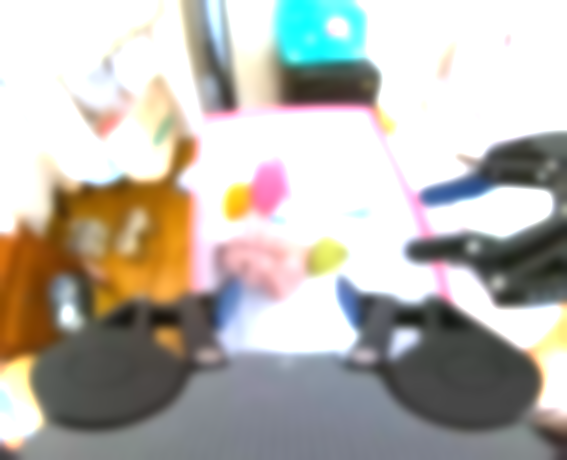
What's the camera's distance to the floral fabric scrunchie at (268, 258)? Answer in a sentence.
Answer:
The floral fabric scrunchie at (268, 258) is at a depth of 26.1 cm.
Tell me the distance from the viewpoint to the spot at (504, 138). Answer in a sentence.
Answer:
The range from the camera to the spot at (504, 138) is 73.9 cm.
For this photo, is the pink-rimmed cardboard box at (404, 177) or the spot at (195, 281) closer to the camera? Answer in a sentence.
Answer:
Of the two, the pink-rimmed cardboard box at (404, 177) and the spot at (195, 281), the one nearest the camera is the spot at (195, 281).
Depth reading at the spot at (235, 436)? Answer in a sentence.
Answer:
The depth of the spot at (235, 436) is 3.2 cm.
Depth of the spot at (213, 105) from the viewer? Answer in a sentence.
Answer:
The camera sees the spot at (213, 105) at a depth of 132.0 cm.
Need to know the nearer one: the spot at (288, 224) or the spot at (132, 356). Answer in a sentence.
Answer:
Between the spot at (288, 224) and the spot at (132, 356), the one that comes first in depth is the spot at (132, 356).
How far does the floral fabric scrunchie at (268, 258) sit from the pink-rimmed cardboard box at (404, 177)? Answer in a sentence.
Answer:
The Euclidean distance from the pink-rimmed cardboard box at (404, 177) to the floral fabric scrunchie at (268, 258) measures 16.0 cm.
